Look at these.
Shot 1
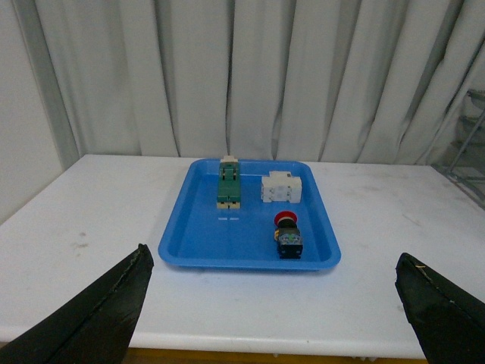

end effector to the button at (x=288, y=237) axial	0.280 metres.
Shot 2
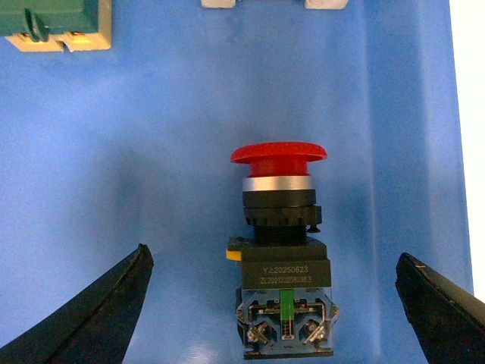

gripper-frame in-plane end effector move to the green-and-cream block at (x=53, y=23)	Left 0.087 metres, up 0.066 metres.
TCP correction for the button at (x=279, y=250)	Right 0.004 metres, down 0.004 metres.
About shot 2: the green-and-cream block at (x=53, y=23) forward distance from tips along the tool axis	0.063 metres.
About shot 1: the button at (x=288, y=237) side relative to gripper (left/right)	Right.
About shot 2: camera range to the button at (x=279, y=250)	0.107 metres.
